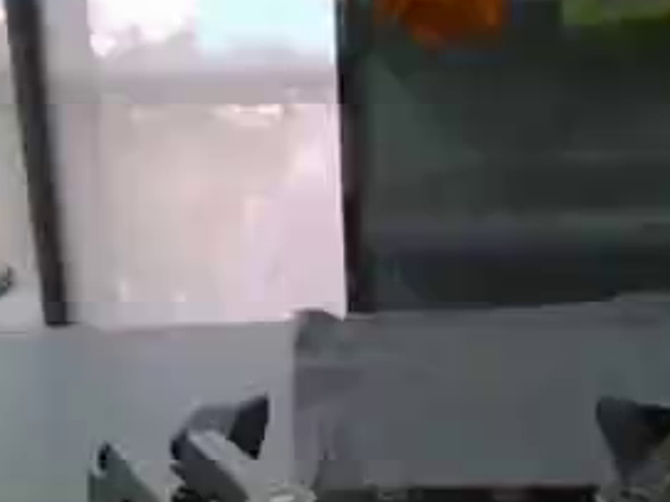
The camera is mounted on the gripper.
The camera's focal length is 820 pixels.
The range from the camera to the spot at [453, 48] is sixty inches.
The range from the camera to the spot at [381, 107] is sixty-one inches.
The range from the camera to the spot at [619, 317] is twenty-six inches.
The range from the camera to the spot at [651, 374] is twenty-two inches.
The range from the camera to the spot at [379, 107] is sixty-one inches.
The range from the camera to the spot at [33, 416] is twenty-two inches.
